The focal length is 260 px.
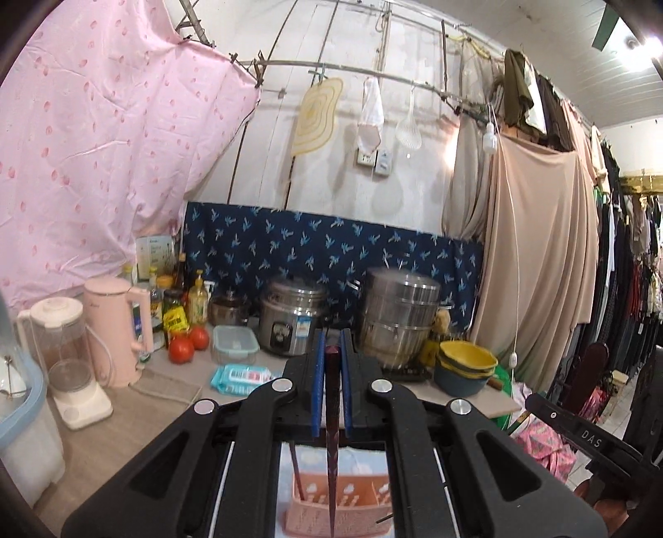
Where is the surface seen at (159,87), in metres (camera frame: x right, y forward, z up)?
(-0.602, 0.560, 0.634)

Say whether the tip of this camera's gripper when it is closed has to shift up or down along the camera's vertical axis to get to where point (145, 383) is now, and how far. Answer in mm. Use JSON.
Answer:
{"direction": "down", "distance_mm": 252}

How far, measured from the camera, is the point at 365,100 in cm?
92.3

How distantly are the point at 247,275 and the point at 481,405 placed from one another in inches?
43.22

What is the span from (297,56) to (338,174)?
0.770 m

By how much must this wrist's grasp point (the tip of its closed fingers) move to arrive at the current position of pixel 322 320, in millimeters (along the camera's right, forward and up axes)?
(-34, 760, -148)

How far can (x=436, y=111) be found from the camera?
116.1cm

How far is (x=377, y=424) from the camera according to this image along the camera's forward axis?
0.060 m

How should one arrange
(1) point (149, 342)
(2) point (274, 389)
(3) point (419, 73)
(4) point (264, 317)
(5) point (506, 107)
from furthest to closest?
(3) point (419, 73), (5) point (506, 107), (4) point (264, 317), (1) point (149, 342), (2) point (274, 389)

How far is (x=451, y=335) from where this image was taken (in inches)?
37.86

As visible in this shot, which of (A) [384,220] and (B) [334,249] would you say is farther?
(A) [384,220]

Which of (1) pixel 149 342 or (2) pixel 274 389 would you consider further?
(1) pixel 149 342

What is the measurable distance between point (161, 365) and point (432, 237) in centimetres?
119.1

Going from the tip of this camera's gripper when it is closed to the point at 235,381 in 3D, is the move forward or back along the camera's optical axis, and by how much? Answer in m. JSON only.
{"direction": "forward", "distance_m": 0.460}

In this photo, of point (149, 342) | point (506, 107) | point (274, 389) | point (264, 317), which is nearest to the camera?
point (274, 389)

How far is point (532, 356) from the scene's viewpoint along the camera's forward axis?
1.015 m

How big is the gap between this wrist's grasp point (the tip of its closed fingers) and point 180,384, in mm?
609

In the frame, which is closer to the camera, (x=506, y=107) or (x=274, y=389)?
(x=274, y=389)

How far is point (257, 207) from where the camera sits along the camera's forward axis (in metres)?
1.047

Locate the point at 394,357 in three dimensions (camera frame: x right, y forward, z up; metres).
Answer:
(0.206, 0.792, -0.296)

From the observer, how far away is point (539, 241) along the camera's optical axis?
971 millimetres

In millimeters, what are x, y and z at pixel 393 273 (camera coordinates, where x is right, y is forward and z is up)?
(196, 810, -17)

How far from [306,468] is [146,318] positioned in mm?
474

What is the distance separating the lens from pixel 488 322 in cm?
105.8

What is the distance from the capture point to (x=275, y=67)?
3.401 ft

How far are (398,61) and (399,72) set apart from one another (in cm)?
9.2

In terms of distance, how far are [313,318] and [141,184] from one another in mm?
787
